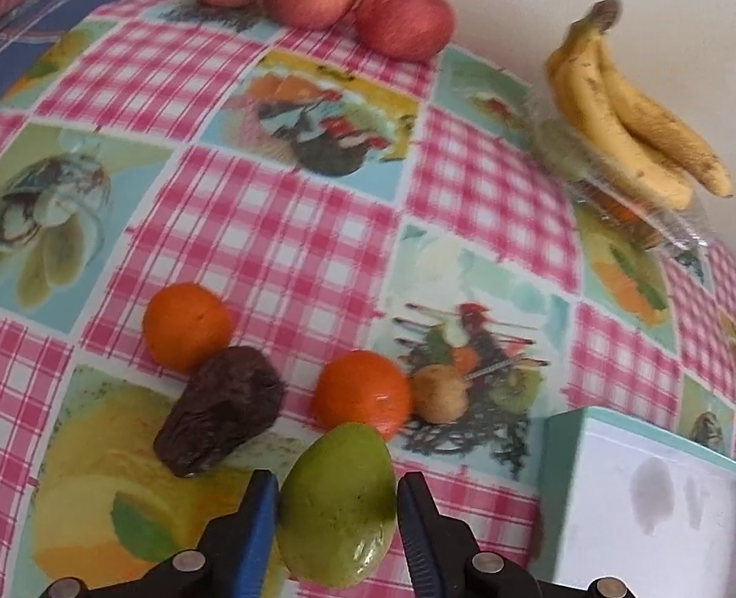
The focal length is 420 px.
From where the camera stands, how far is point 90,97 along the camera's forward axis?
8.07 inches

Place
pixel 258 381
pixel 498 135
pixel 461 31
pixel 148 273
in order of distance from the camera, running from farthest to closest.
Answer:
pixel 461 31 → pixel 498 135 → pixel 148 273 → pixel 258 381

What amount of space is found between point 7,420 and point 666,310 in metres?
0.432

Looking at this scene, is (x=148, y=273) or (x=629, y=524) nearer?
(x=148, y=273)

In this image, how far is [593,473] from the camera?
203 mm

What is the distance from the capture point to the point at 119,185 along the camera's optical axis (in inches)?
7.38

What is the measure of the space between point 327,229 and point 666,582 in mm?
324

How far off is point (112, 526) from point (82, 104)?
0.243 m

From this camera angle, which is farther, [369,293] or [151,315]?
[369,293]

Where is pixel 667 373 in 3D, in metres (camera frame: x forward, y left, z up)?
(0.256, -0.227, -0.044)

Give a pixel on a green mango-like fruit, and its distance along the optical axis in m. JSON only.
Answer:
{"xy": [336, 513], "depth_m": 0.107}

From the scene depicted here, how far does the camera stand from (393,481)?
0.387 ft

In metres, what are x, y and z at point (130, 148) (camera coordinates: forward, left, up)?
(0.198, 0.128, 0.089)

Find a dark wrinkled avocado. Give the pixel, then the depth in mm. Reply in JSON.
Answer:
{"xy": [223, 416], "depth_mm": 131}

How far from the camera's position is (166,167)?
20.0cm

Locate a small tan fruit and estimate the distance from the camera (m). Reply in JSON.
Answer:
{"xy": [439, 394], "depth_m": 0.173}

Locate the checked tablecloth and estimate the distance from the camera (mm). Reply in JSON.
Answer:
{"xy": [257, 217], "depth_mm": 203}

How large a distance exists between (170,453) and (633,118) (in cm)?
36.9

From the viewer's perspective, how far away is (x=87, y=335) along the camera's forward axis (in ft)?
0.506

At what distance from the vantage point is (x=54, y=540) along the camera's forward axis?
0.113m

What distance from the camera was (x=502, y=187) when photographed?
267 mm
